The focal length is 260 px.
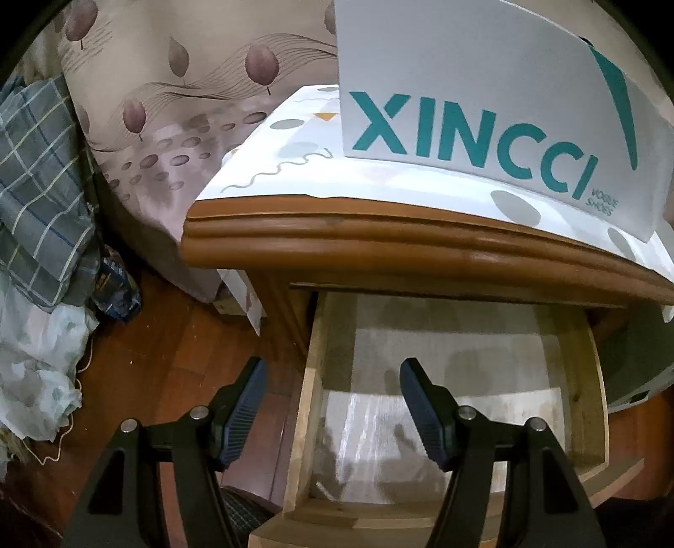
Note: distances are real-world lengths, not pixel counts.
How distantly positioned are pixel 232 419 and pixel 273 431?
0.486 meters

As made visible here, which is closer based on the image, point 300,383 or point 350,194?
point 350,194

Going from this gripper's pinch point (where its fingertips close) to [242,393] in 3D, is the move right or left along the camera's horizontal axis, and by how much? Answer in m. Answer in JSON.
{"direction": "left", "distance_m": 0.033}

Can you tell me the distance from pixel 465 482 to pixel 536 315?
0.380 metres

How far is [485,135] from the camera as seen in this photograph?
0.106m

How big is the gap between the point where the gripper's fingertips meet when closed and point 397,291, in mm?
78

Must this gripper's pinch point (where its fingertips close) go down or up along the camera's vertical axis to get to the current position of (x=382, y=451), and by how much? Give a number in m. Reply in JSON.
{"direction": "down", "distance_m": 0.136}

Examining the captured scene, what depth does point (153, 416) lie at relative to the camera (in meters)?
0.488

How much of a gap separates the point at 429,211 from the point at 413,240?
0.052 ft

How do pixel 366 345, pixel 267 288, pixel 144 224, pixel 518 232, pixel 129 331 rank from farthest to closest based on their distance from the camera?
pixel 129 331 > pixel 144 224 > pixel 366 345 > pixel 267 288 > pixel 518 232

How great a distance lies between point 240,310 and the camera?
624 mm

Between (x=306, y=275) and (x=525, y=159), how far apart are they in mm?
165

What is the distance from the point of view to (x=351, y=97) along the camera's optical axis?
0.111m

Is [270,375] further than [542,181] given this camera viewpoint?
Yes

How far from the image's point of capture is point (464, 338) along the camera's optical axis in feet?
0.983

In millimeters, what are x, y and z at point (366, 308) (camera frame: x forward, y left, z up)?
(337, -44, -24)

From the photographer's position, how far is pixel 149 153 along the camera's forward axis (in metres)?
0.386

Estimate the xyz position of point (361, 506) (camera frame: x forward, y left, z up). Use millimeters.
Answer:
(187, -29, -212)

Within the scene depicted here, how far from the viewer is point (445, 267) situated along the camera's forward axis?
0.359 ft

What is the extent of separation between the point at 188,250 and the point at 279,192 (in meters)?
0.060

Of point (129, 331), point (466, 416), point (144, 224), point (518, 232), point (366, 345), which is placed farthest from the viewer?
point (129, 331)

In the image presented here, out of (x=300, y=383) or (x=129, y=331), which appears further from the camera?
(x=129, y=331)

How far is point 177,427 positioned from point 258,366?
48 mm

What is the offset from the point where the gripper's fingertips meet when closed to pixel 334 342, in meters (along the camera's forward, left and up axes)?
(0.180, -0.003, -0.029)

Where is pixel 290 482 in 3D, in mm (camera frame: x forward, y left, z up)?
(167, 34, -156)

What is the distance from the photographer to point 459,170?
0.129m

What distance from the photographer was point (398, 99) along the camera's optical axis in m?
0.106
